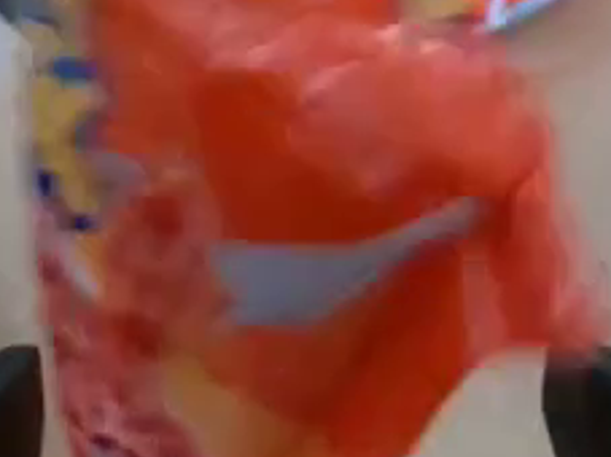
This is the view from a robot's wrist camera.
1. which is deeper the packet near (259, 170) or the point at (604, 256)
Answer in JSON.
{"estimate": "point at (604, 256)"}
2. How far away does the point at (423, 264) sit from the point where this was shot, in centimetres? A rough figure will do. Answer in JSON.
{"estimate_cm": 10}
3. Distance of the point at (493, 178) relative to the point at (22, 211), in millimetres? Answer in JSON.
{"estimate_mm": 248}
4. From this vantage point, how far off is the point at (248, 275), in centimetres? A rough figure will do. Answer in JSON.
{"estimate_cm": 10}
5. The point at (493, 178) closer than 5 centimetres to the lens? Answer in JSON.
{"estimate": false}
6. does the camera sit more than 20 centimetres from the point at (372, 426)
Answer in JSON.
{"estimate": false}
